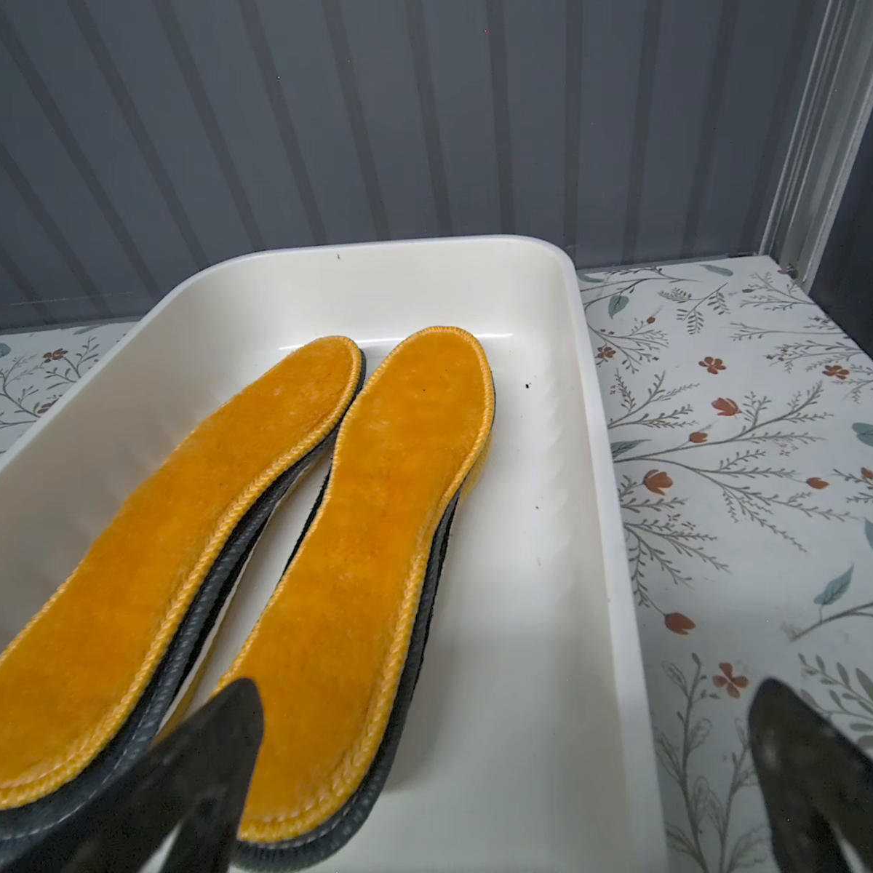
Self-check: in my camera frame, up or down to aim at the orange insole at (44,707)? down
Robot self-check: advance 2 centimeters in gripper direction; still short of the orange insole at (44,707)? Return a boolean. true
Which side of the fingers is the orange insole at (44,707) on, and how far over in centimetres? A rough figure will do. left: 16 centimeters
